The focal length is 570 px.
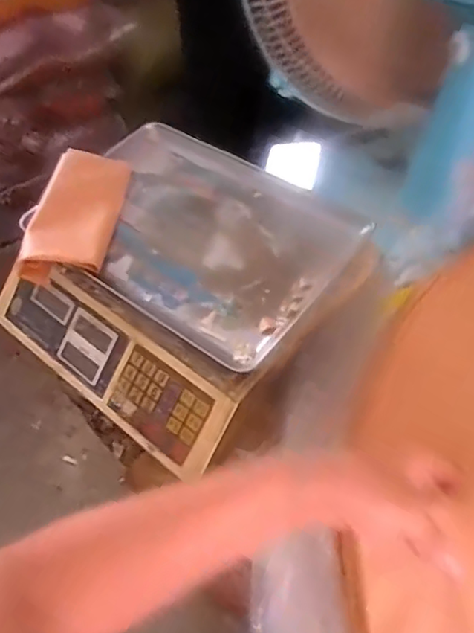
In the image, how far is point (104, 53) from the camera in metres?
1.348

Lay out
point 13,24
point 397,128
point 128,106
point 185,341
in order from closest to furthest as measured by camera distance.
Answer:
point 185,341 < point 397,128 < point 13,24 < point 128,106

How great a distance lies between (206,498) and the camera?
0.374 metres

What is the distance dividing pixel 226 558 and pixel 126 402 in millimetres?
242

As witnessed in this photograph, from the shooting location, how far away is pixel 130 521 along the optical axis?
353 mm

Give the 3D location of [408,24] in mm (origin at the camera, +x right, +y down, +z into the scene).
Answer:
(209, -356, 706)

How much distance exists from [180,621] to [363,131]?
76.0cm

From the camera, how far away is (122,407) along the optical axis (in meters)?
0.589

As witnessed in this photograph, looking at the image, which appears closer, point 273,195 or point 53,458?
point 273,195

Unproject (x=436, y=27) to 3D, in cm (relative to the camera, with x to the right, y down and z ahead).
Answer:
(24.0, -35.0, 70.2)

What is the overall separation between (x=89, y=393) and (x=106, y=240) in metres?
0.168

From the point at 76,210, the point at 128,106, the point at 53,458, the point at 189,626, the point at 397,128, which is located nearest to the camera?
the point at 76,210

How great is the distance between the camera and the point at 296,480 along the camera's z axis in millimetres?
395

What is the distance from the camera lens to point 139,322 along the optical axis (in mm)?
584

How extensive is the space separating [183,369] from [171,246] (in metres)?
0.145

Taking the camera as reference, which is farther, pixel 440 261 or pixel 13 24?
pixel 13 24

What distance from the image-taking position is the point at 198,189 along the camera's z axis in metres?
0.678

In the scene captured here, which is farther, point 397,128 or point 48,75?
point 48,75

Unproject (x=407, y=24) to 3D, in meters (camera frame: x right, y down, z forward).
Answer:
(0.207, -0.357, 0.706)

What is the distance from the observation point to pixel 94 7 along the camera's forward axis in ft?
4.182

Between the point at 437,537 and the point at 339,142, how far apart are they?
0.568 metres

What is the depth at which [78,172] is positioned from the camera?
26.04 inches

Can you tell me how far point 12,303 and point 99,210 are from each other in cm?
15.4
